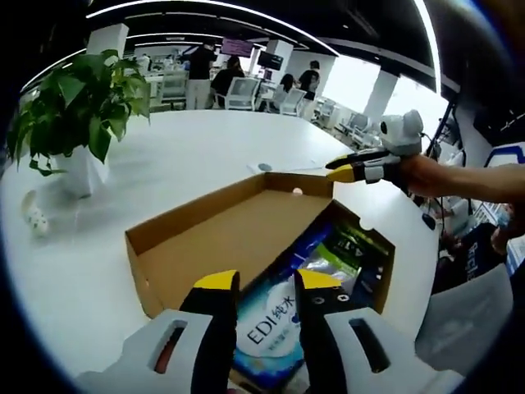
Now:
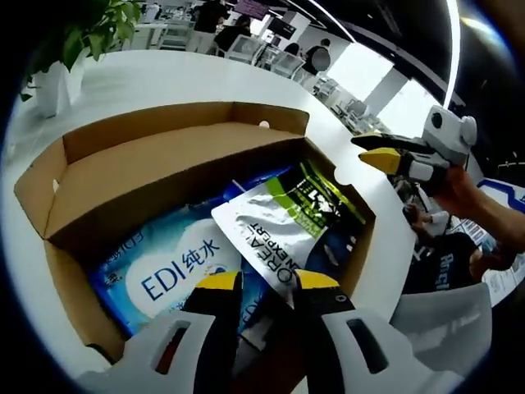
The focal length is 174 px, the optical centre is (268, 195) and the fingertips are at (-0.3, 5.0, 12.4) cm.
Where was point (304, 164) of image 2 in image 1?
[337, 223]
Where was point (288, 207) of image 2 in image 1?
[333, 261]
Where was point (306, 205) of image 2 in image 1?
[344, 256]
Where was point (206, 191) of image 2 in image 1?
[278, 264]
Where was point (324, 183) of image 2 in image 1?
[354, 233]
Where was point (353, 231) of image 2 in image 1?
[380, 263]
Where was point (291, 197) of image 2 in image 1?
[334, 253]
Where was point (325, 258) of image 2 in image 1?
[363, 290]
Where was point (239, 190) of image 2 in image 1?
[300, 259]
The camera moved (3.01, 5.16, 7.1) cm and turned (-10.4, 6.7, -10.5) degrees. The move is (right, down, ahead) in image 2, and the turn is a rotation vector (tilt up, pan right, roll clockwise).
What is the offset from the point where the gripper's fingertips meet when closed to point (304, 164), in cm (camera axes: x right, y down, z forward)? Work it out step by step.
Match in image 1: (337, 223)
Lens distortion: too large to triangulate
Estimated depth ≈ 21.9 cm
Right of the camera ≈ 4.7 cm
Down from the camera ≈ -4.0 cm
Offset = (right, down, depth) − fingertips = (4.7, -4.0, 21.9) − (-0.3, 5.0, 12.4) = (5.0, -9.0, 9.5) cm
If I closed now, would that point be between the fingertips? no
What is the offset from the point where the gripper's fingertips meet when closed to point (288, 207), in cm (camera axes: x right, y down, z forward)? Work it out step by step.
Match in image 1: (333, 261)
Lens distortion: too large to triangulate
Estimated depth ≈ 16.8 cm
Right of the camera = (x − centre x) × depth / focal length = (288 − 268) × 16.8 / 174 = 1.9 cm
Down from the camera = (y − centre y) × depth / focal length = (207 − 195) × 16.8 / 174 = 1.2 cm
Offset = (right, down, depth) − fingertips = (1.9, 1.2, 16.8) − (-0.3, 5.0, 12.4) = (2.2, -3.8, 4.4) cm
If I closed now, would that point be between the fingertips? no
